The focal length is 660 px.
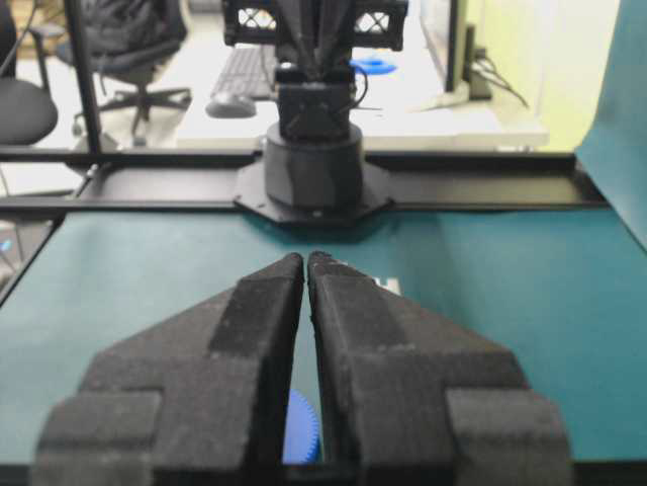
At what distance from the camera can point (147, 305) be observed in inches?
21.06

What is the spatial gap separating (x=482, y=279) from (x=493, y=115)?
0.533m

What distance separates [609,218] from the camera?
0.646 metres

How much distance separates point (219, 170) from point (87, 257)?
217mm

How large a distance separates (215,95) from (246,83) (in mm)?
127

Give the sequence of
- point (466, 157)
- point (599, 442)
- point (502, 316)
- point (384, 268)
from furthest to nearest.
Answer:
1. point (466, 157)
2. point (384, 268)
3. point (502, 316)
4. point (599, 442)

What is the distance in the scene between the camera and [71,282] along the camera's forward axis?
565mm

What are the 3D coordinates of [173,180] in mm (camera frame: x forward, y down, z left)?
(741, -81, 164)

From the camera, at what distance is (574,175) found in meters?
0.736

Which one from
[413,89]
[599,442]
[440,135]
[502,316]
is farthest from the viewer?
[413,89]

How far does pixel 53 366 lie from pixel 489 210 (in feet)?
1.413

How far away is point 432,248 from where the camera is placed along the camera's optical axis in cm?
59.6

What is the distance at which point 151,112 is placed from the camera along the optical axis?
3.075 meters

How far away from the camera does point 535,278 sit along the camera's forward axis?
55.3cm

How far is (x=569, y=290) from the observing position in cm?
54.0

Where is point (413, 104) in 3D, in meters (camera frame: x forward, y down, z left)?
(1.033, -0.232, -0.149)

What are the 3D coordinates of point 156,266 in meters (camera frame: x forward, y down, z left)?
(0.583, 0.013, 0.145)

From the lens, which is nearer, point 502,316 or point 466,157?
point 502,316

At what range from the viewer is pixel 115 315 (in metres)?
0.523

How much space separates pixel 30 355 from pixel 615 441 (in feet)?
1.319

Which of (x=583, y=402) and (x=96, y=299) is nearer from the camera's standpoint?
(x=583, y=402)

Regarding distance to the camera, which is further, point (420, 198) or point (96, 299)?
point (420, 198)

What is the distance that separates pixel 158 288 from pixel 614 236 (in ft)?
1.374
